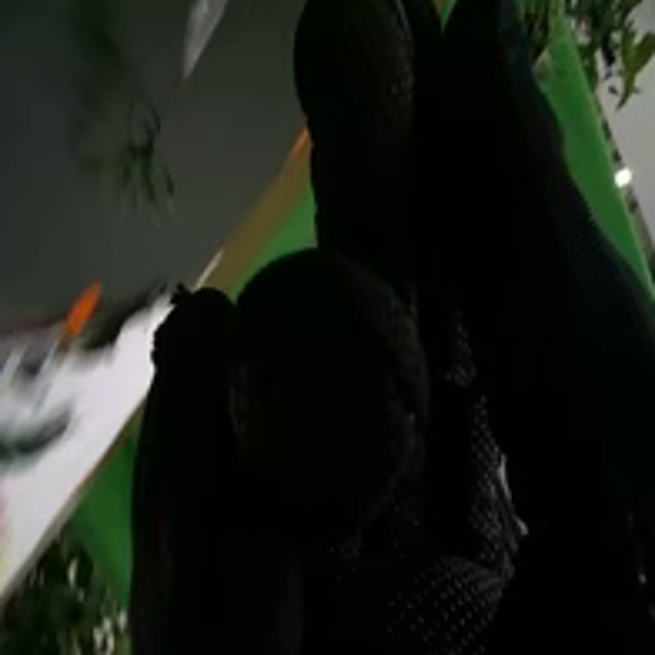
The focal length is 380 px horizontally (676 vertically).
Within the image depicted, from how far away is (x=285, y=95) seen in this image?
22.5cm

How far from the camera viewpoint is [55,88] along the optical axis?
100 mm

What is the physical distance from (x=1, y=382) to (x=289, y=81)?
0.515ft

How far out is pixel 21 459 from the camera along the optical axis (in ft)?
0.724

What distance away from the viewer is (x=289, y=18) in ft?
0.581

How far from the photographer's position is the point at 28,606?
2.462 m

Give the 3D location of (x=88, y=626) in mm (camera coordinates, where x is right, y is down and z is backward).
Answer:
(-1565, 1105, -2492)

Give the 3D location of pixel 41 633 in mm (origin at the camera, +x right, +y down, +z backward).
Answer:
(-1843, 1112, -2464)

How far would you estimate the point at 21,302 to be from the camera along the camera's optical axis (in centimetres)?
13.9

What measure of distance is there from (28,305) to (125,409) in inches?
8.96

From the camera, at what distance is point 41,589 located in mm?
2472

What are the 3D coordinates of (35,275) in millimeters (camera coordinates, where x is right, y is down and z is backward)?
(-104, -10, -137)

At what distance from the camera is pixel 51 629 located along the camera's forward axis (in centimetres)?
246.9

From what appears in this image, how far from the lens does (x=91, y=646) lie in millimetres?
2492
